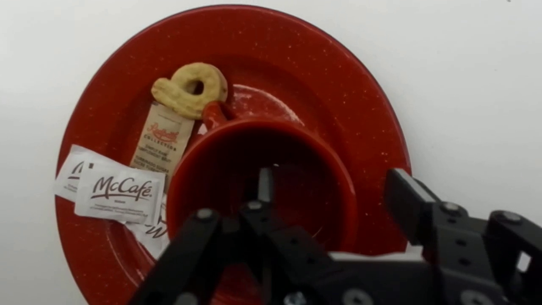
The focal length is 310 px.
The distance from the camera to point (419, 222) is 13.1 centimeters.
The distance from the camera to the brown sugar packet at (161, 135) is 24.2 centimeters.
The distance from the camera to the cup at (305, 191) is 21.8 centimeters.
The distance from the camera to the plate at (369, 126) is 19.6 centimeters.
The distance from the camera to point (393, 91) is 21.0 centimeters.
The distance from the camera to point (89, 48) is 26.3 centimeters.
